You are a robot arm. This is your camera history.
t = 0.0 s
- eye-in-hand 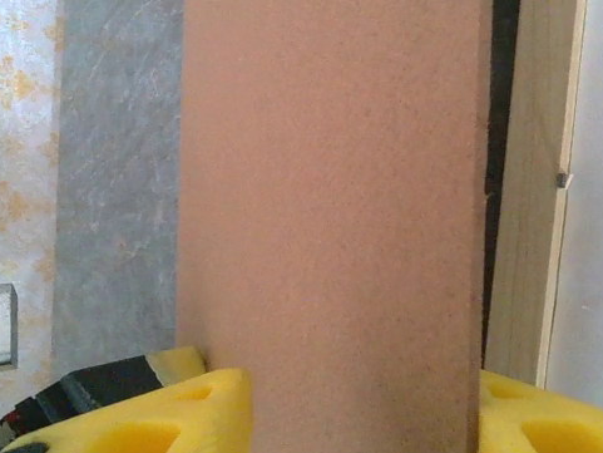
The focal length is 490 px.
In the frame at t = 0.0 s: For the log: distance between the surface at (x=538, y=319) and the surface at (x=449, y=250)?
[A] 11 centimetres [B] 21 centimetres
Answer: A
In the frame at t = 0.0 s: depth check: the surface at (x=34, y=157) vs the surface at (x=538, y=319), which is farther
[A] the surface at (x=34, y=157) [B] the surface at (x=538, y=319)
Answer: A
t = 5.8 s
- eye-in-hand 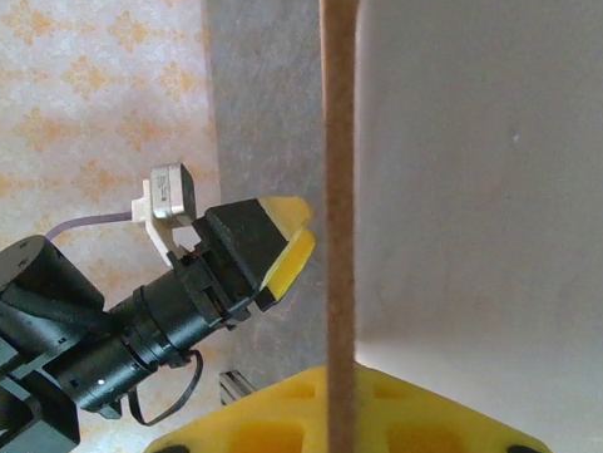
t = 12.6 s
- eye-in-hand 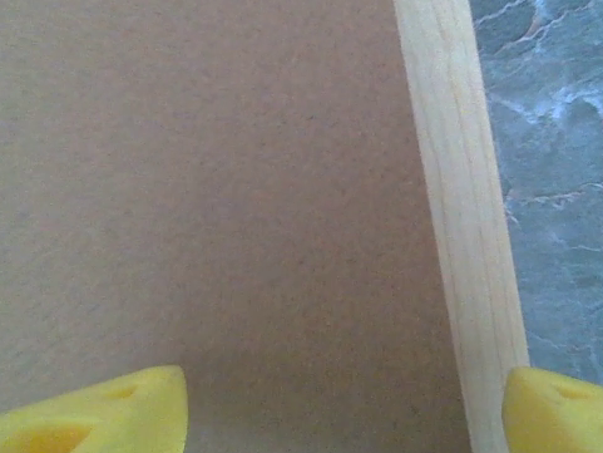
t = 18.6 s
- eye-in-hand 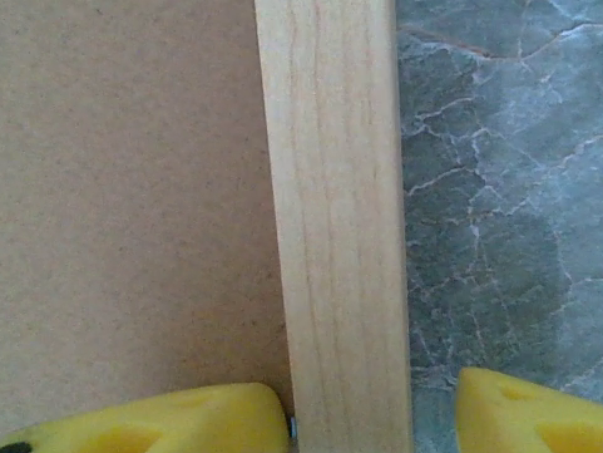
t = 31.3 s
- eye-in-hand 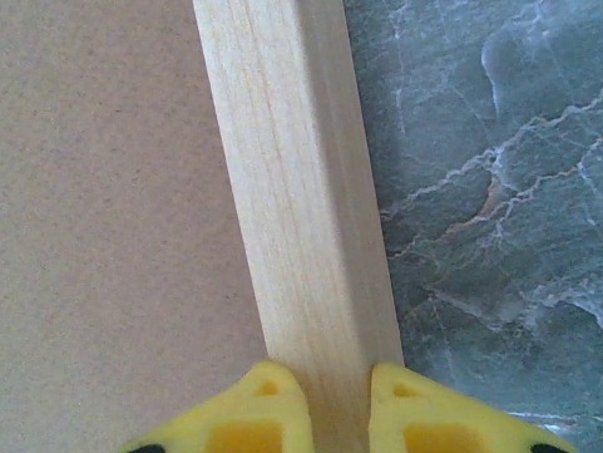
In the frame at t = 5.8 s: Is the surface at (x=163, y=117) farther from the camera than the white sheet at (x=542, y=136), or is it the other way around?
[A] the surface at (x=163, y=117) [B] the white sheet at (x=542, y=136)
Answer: A
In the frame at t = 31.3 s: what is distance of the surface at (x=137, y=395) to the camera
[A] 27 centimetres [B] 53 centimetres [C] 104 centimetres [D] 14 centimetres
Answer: D
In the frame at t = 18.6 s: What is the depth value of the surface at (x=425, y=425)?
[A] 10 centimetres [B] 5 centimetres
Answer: A
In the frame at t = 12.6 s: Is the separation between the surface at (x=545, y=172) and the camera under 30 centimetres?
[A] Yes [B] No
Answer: A
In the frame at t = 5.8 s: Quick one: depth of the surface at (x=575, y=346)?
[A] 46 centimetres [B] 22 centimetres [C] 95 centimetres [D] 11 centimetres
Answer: B
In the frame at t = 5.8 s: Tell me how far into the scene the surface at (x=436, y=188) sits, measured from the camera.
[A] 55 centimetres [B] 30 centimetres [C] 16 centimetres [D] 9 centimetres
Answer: B
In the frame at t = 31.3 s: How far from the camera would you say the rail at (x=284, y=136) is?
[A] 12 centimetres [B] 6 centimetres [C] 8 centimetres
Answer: C
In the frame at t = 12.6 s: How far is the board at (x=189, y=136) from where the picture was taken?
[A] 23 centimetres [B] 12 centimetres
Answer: B
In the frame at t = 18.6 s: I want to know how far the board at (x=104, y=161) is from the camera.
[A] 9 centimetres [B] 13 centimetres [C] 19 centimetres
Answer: A
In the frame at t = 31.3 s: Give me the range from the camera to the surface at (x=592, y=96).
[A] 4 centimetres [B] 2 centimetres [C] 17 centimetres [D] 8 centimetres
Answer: D
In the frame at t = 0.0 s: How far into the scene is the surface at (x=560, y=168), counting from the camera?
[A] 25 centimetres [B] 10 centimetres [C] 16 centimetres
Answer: C
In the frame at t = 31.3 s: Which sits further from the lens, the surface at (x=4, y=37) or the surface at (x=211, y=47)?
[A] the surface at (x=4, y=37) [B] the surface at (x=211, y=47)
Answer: A
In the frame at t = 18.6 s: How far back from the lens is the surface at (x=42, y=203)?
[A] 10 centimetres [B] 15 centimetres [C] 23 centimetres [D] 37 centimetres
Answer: A
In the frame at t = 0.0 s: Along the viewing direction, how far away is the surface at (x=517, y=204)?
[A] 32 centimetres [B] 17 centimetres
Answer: B
